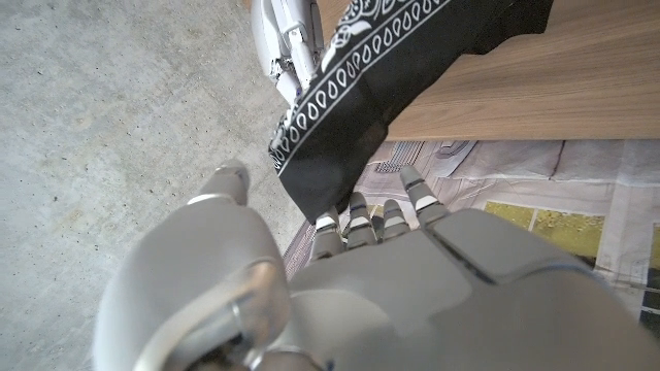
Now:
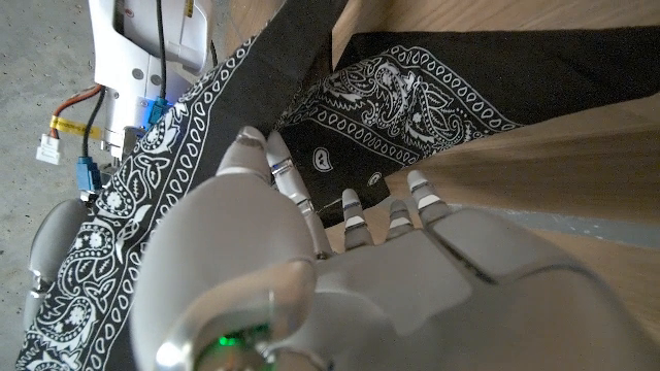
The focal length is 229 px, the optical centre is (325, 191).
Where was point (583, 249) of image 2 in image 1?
out of view
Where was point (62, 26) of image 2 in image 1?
out of view
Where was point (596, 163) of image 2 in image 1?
out of view
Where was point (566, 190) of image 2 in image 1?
out of view
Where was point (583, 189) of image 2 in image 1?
out of view
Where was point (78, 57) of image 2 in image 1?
out of view
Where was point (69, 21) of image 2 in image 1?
out of view
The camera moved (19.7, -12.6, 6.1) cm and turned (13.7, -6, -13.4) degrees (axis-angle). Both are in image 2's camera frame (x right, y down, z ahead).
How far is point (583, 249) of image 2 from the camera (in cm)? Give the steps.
In image 1: out of view, so can't triangulate
Depth by eye ≈ 19.7 cm
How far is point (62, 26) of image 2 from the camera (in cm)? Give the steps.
In image 1: out of view, so can't triangulate
Depth by eye ≈ 59.8 cm
